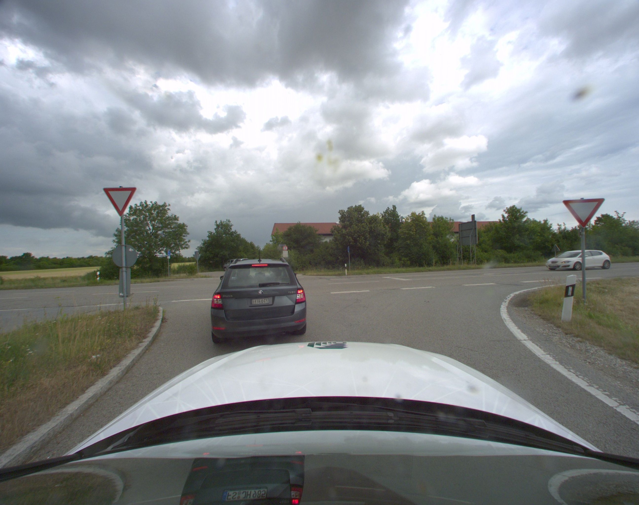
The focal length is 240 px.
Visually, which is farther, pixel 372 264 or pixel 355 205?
pixel 372 264

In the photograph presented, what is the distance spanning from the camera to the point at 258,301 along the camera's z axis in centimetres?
362

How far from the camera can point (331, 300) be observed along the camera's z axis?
7840 mm

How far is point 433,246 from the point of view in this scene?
32.0 m

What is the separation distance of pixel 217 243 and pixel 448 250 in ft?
120

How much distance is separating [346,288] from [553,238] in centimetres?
3970

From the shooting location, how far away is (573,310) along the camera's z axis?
17.5 feet

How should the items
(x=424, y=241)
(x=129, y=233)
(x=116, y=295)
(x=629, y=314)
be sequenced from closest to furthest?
(x=629, y=314)
(x=116, y=295)
(x=129, y=233)
(x=424, y=241)

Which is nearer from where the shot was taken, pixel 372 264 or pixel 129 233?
pixel 129 233

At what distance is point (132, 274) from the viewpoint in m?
25.4

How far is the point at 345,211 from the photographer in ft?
104

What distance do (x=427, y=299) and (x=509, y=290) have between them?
12.6 ft

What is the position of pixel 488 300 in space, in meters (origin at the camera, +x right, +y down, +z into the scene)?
(4.94, 1.47, 7.18)

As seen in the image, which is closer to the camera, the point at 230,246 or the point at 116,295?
the point at 116,295

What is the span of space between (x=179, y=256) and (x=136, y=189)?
24496 mm

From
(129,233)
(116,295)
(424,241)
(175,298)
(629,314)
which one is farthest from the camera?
(424,241)

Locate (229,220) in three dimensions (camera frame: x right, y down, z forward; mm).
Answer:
(-17776, -5657, 45180)

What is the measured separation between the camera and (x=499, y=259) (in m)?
32.1

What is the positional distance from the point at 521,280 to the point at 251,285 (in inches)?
512

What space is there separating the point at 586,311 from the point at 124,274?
110ft

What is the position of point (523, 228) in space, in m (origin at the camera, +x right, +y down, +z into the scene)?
(28.26, -3.15, 33.77)

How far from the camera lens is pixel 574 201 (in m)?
6.26

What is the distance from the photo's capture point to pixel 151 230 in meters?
27.7
